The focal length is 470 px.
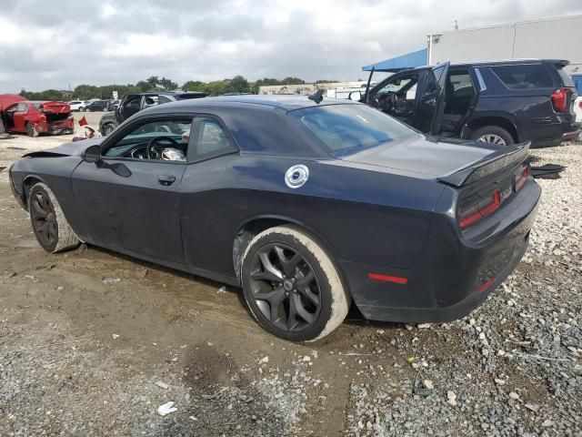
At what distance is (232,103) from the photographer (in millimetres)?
3320

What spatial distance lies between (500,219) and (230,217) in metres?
1.61

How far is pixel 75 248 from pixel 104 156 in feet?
4.24

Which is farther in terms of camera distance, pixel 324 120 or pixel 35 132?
pixel 35 132

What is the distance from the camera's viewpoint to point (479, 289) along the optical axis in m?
2.51

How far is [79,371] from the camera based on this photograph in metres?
2.72

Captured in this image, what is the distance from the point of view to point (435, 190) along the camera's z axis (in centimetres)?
230

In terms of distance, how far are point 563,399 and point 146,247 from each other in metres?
2.86

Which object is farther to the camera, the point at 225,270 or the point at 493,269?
the point at 225,270

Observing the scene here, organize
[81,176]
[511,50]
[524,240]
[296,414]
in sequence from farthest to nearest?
[511,50], [81,176], [524,240], [296,414]

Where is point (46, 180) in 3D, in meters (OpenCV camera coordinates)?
(-2.27, -0.35, 4.34)

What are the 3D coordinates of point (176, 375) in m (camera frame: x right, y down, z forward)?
(-0.65, 0.90, 2.66)

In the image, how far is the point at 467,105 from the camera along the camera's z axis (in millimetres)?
8000

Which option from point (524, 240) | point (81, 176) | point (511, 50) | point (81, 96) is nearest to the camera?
point (524, 240)

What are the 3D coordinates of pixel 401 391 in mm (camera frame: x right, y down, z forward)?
(577, 899, 2436)

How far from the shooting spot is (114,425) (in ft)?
7.45

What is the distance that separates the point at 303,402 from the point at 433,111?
18.4 feet

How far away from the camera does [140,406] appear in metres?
2.40

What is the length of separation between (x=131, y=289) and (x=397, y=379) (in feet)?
7.59

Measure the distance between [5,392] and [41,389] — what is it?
0.18m

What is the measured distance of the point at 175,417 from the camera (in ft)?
7.61

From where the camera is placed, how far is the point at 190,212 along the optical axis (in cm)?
319

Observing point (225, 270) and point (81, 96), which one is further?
point (81, 96)
